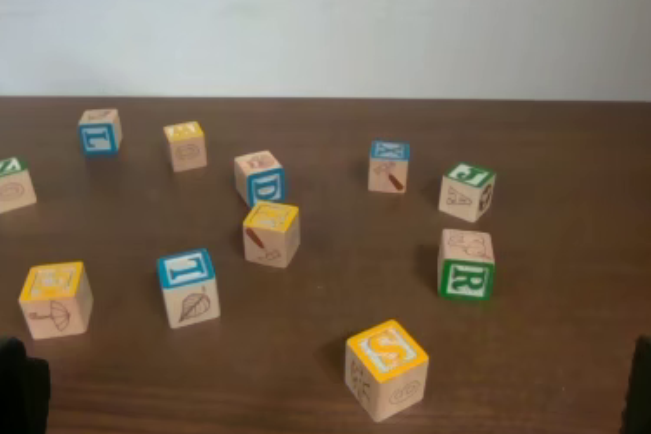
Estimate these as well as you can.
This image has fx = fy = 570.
Is the green R-sided cube at x=464, y=273 too wide for fingers limited to a 8 cm opening? Return a boolean.
false
Is the W-sided cube at x=469, y=179 broader than 8.7 cm? Return a boolean.
false
In camera-relative terms, what left/right, up/down and forward/back movement carries the green R-sided cube at x=464, y=273 to the position of the W-sided cube at x=469, y=179? (in centimetres)
2.4 cm to the right; 5.4 cm up; 7.3 cm forward
